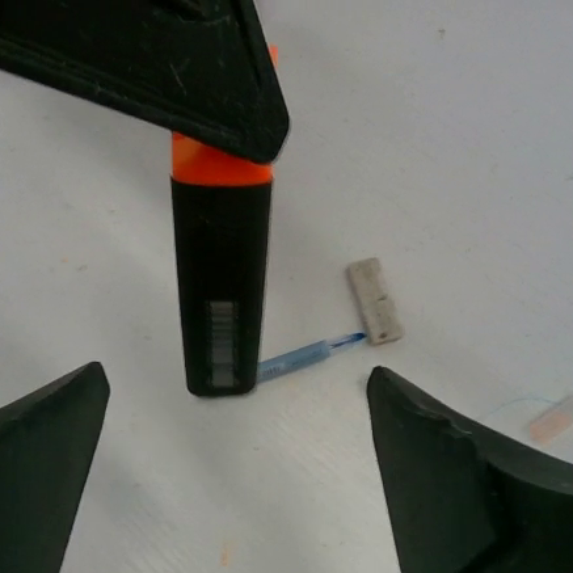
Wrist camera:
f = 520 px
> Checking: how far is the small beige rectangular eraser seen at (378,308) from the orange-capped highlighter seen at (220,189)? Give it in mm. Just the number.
210
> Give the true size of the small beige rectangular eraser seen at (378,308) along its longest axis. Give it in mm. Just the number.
54
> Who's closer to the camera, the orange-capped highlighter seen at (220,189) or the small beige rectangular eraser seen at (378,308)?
orange-capped highlighter
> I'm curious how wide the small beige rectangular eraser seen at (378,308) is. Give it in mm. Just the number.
21
